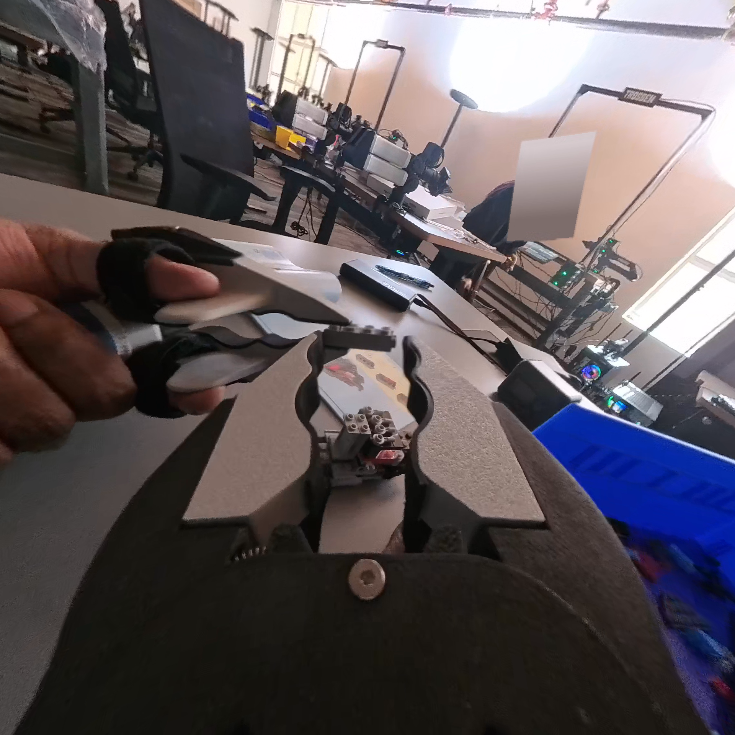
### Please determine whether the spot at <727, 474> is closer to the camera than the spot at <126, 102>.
Yes

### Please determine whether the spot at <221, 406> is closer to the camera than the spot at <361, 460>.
Yes

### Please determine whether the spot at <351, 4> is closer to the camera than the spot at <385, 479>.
No

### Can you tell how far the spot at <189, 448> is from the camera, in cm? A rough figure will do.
8

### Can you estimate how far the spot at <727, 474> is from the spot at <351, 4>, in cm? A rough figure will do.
731

